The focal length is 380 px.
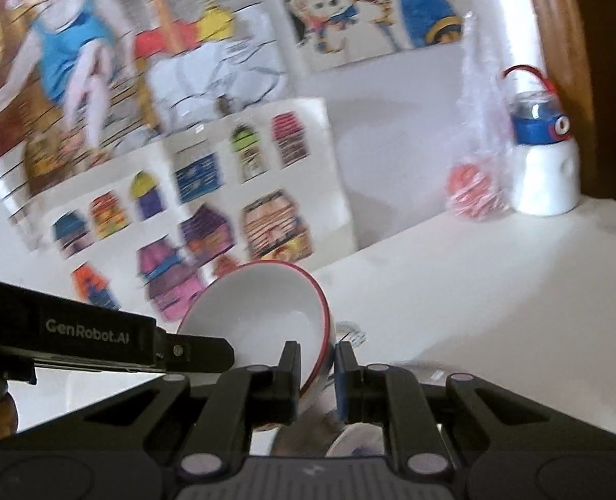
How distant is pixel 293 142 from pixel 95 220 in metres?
0.255

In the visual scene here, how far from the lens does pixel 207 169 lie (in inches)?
16.97

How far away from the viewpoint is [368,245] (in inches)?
21.07

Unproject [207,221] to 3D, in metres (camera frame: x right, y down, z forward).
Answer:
(-0.121, -0.034, 0.452)

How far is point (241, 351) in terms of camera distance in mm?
183

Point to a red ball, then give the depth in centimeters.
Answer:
(472, 189), 46.7 centimeters

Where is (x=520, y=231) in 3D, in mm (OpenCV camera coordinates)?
(273, -25, 443)

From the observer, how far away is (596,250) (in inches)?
14.00

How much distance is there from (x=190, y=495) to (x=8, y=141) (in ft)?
1.518

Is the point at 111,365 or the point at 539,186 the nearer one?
the point at 111,365

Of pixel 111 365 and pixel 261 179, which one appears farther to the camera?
pixel 261 179

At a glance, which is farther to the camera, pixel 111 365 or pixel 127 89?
pixel 127 89

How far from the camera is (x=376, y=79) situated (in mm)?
454

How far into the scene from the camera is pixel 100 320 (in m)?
0.116

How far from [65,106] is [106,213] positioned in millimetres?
138

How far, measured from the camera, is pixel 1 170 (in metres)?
0.338

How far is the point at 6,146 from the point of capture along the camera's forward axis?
0.332 m

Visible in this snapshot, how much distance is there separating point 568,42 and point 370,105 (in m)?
0.306
